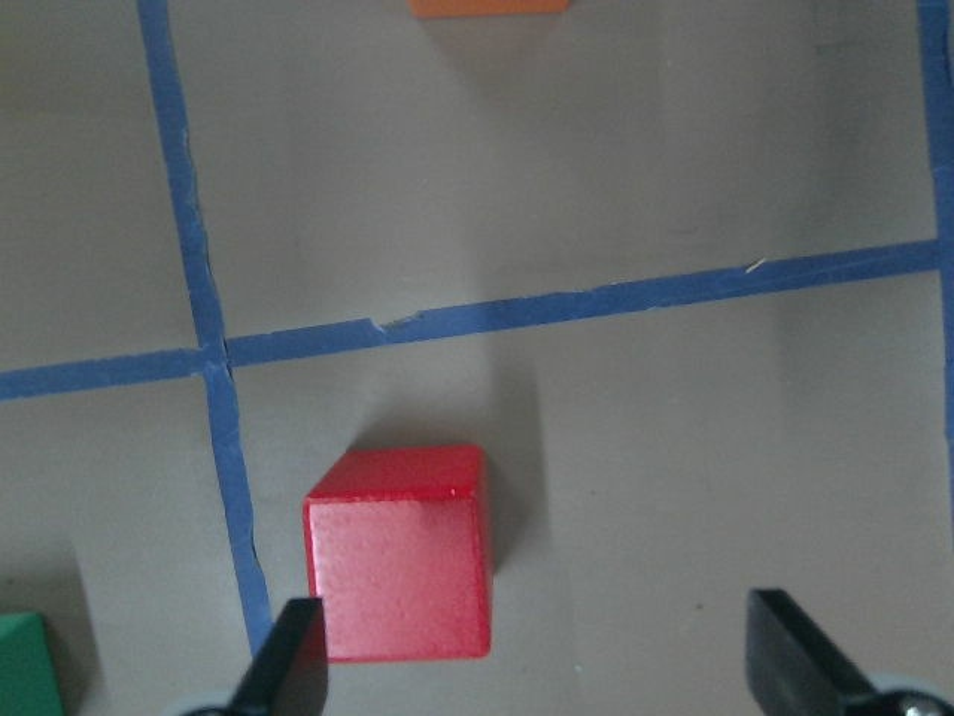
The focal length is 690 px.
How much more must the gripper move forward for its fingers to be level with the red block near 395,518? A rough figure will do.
Along the tool axis, the red block near 395,518 sits beyond the tool tip by 0.03 metres.
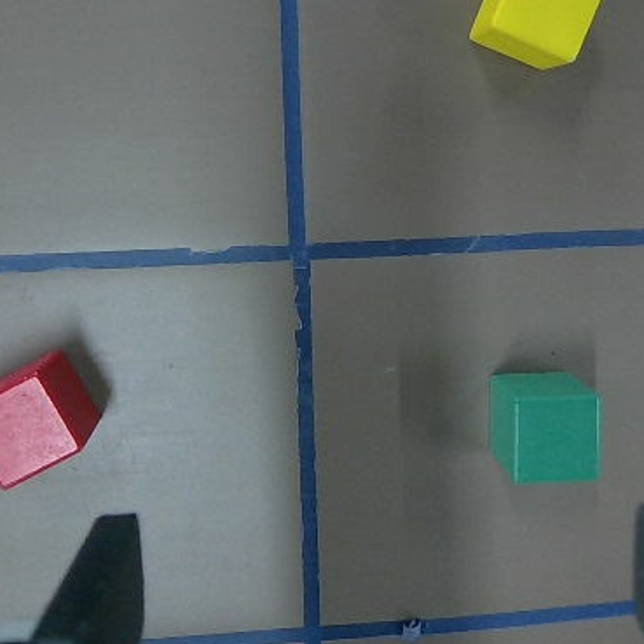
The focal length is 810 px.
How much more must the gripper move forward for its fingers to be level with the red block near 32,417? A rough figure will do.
Along the tool axis, the red block near 32,417 sits beyond the tool tip by 0.25 metres.
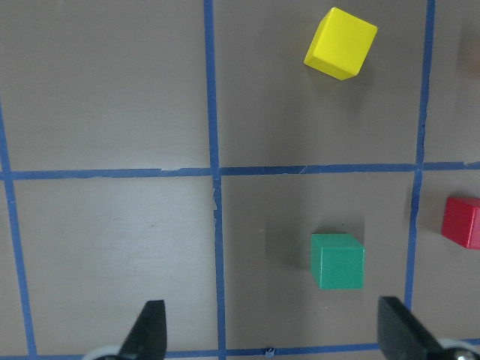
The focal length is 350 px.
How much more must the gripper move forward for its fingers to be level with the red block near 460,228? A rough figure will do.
Along the tool axis, the red block near 460,228 sits beyond the tool tip by 0.24 metres.
